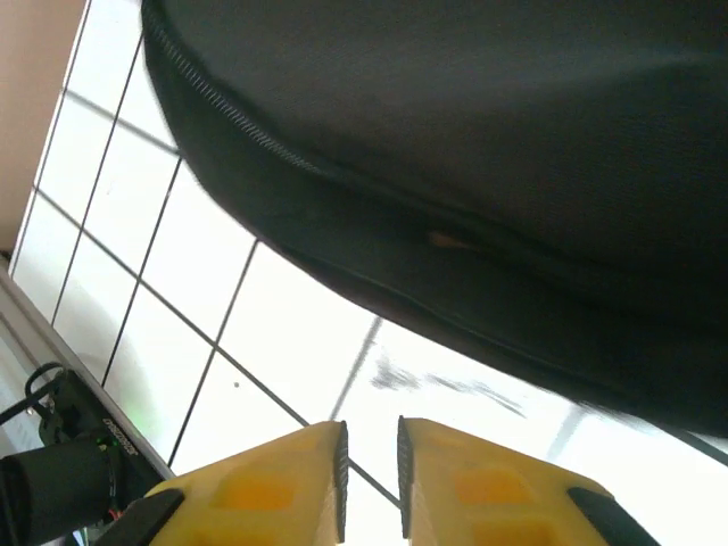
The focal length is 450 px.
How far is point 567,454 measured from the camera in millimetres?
184

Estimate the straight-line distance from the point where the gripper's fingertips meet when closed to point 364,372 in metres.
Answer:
0.14

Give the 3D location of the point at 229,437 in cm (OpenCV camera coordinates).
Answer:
(-8.6, 10.2, 28.5)

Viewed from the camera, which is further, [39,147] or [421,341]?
[39,147]

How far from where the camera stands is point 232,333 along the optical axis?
0.945ft

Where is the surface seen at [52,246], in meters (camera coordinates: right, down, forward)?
(-0.292, -0.030, 0.418)

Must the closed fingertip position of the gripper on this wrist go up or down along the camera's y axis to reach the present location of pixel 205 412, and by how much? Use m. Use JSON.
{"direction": "down", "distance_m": 0.055}

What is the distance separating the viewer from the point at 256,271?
0.920ft

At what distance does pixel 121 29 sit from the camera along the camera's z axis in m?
0.38

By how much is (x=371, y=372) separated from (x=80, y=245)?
0.31 m

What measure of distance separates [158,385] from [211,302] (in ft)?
0.27

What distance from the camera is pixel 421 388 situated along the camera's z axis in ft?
0.72

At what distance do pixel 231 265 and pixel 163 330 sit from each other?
0.270ft

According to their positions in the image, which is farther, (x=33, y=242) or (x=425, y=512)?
(x=33, y=242)

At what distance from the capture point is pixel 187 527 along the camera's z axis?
5.5 cm

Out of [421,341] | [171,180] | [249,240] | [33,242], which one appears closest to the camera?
[421,341]

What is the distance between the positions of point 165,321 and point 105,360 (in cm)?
8.5

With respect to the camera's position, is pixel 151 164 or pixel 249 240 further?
pixel 151 164

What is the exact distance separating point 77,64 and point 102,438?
0.33 m

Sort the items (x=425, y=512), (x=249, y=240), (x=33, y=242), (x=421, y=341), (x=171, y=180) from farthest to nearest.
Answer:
(x=33, y=242), (x=171, y=180), (x=249, y=240), (x=421, y=341), (x=425, y=512)

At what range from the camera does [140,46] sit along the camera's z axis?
0.36 metres

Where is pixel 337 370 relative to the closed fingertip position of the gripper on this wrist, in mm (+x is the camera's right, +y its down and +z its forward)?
(-16, 16, 152)

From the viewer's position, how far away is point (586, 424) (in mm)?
182

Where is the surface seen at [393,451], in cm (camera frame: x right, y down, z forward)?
(1.5, 8.7, 22.5)

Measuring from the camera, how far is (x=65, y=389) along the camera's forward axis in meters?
0.38

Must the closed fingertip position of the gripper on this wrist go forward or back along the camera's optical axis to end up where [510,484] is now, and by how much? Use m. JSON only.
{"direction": "back", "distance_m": 0.025}

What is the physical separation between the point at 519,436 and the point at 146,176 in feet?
1.04
